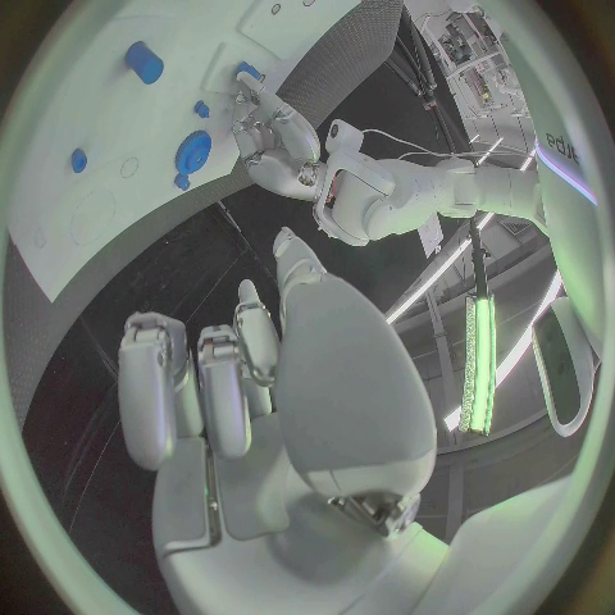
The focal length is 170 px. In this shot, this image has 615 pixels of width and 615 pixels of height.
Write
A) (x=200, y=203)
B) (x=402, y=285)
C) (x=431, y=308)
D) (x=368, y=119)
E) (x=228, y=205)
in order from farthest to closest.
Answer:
1. (x=431, y=308)
2. (x=402, y=285)
3. (x=228, y=205)
4. (x=368, y=119)
5. (x=200, y=203)

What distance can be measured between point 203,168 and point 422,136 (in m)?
1.15

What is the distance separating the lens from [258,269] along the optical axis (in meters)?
1.01

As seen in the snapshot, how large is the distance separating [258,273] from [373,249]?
2.444ft

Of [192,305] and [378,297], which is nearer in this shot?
[192,305]

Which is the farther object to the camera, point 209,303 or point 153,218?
point 209,303

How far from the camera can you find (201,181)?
278 mm

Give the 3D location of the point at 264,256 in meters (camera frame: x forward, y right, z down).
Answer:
(1.045, -0.234, -0.250)

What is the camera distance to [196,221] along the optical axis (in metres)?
0.76

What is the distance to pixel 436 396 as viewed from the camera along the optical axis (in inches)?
84.55

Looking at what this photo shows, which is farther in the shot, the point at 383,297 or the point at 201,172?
the point at 383,297

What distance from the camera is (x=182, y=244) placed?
0.70m

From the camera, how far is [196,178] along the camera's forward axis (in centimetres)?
25.6

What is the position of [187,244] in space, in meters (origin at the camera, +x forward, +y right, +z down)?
(0.721, -0.566, -0.249)

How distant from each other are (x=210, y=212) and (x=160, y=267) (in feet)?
1.20

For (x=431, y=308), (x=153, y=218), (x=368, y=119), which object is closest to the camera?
(x=153, y=218)

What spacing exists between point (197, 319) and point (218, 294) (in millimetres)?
150

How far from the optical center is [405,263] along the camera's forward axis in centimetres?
108.7

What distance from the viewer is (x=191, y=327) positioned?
0.71 metres

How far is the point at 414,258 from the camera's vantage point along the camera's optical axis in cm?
106.7

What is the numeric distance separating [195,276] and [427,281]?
270.3 centimetres

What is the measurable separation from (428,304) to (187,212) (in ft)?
10.20

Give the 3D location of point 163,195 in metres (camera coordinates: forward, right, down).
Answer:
(0.202, -0.224, -0.145)
